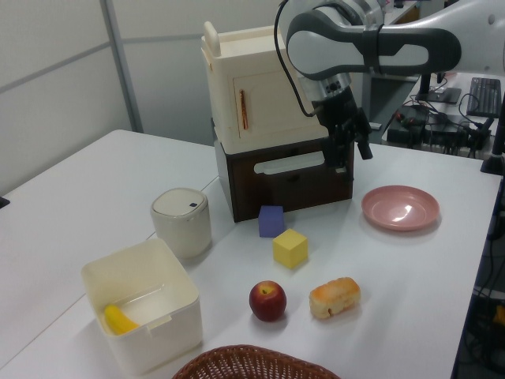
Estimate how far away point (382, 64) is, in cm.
67.1
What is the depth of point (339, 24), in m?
0.70
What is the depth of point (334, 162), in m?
0.89
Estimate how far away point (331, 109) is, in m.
0.87
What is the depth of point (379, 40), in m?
0.65
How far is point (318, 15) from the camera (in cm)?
71.3
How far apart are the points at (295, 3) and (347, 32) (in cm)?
16.5
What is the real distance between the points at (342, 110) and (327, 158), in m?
0.09
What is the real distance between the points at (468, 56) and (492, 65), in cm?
3.3
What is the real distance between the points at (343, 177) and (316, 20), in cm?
31.9
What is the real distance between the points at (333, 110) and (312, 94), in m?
0.05
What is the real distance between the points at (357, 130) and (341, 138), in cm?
5.2
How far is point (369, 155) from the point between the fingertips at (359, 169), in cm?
4.4
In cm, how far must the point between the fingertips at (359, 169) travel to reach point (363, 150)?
4.8
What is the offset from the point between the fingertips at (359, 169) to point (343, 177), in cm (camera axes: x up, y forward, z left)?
-1.7, -3.9, 3.9
